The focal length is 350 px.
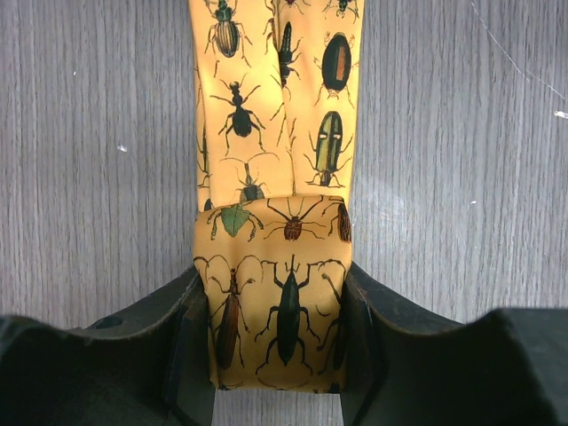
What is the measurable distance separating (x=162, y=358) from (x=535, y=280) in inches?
6.33

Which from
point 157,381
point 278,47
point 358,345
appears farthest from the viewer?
point 278,47

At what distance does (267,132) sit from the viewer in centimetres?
14.1

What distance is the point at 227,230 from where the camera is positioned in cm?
11.3

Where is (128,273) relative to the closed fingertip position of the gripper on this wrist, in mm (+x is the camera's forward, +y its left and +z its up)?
(6, 67, -8)

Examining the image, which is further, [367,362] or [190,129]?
[190,129]

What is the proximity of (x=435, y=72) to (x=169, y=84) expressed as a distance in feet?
0.38

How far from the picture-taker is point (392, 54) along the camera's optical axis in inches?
5.91

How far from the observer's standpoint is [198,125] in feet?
0.48

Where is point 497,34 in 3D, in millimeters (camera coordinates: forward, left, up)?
(149, -92, 78)

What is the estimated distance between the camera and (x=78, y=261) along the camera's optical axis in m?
0.15

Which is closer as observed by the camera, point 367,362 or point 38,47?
point 367,362

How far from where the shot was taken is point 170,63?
0.496ft

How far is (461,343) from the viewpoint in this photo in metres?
0.04

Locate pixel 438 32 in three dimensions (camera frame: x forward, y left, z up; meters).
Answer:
(0.150, -0.067, 0.079)

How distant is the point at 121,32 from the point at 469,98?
15.5cm

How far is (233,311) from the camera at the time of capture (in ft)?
0.35

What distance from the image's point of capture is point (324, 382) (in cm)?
10.6

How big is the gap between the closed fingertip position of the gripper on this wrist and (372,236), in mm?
43

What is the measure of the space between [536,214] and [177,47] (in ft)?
0.57

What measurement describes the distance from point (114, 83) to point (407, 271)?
154 mm

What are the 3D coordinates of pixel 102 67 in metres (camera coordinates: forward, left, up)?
(0.152, 0.080, 0.065)

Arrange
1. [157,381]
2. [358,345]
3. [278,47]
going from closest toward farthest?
1. [157,381]
2. [358,345]
3. [278,47]

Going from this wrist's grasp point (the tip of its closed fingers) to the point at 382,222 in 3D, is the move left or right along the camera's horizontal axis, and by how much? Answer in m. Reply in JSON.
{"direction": "right", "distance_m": 0.046}

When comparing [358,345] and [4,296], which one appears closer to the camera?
[358,345]

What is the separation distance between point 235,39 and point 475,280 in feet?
0.48

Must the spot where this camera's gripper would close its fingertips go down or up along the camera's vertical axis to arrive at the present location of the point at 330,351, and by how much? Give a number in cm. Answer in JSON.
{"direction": "down", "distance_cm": 2.3}
